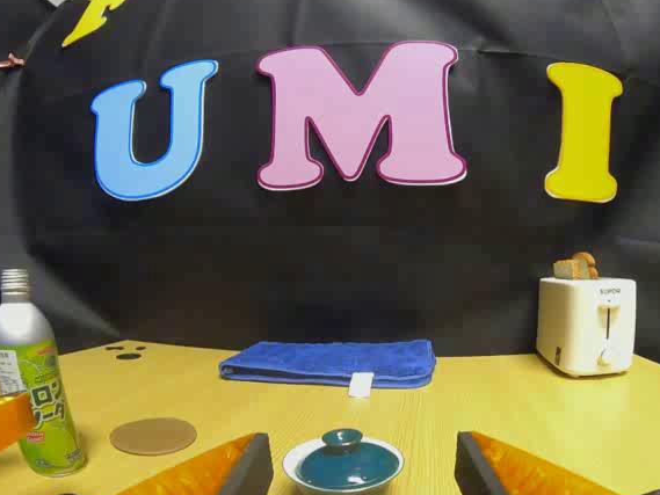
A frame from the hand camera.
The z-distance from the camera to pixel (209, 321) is 77 centimetres.
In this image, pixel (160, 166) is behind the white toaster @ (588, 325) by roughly 27 centimetres.
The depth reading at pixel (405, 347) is 67 centimetres.
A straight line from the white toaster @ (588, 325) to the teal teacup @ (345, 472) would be 45 centimetres long.
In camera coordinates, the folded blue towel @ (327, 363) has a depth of 60 centimetres.
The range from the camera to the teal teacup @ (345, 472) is 19 centimetres.
